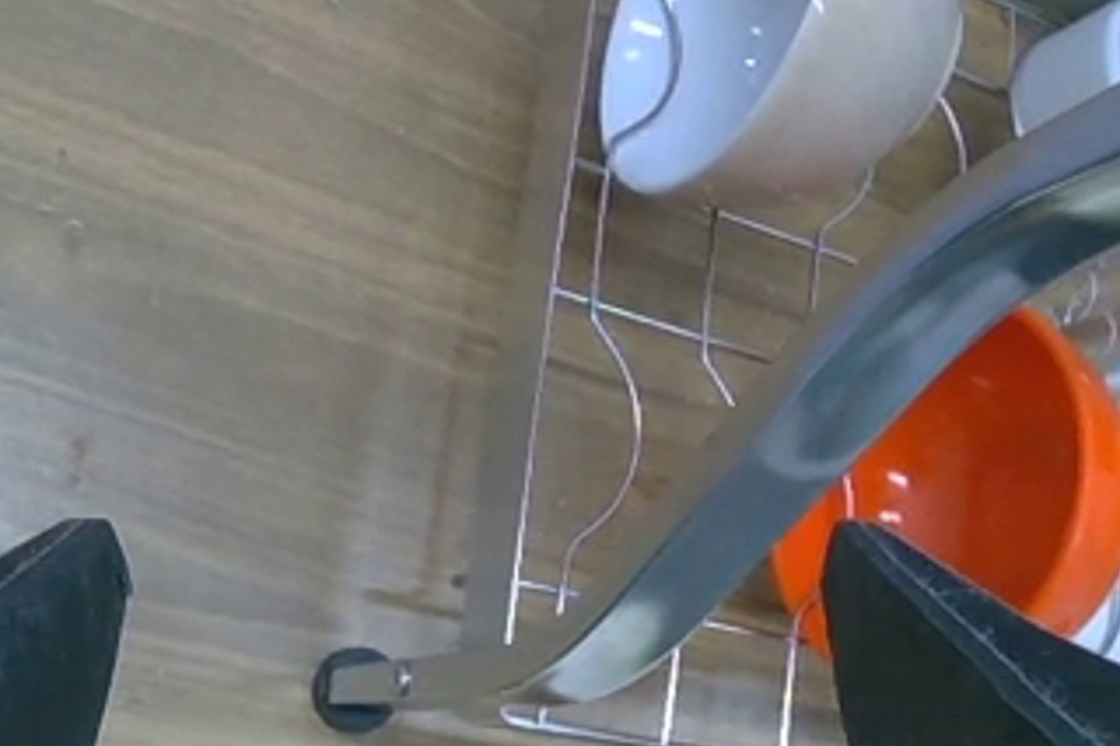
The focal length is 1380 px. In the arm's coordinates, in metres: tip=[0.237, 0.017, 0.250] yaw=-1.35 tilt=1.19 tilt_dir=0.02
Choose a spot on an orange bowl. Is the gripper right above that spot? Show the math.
Orange bowl: pixel (1002, 471)
Spot straight below the gripper: (104, 671)
Error right in the picture ≈ 0.222 m
Error up in the picture ≈ 0.055 m
Picture right, in the arm's axes = (cos(yaw), sin(yaw)) = (cos(-1.35), sin(-1.35)) = (0.219, -0.976)
Picture up, in the arm's axes = (-sin(yaw), cos(yaw)) = (0.976, 0.219)
Move = error right × picture right + error up × picture up = 0.222 × (0.219, -0.976) + 0.055 × (0.976, 0.219) = (0.102, -0.205) m
Goal = tip + move = (0.237, 0.017) + (0.102, -0.205) = (0.339, -0.188) m
Distance to move = √(0.102² + (-0.205)²) = 0.229 m
Lined up (within 0.02 m)? 0.229 ≥ 0.02, so no
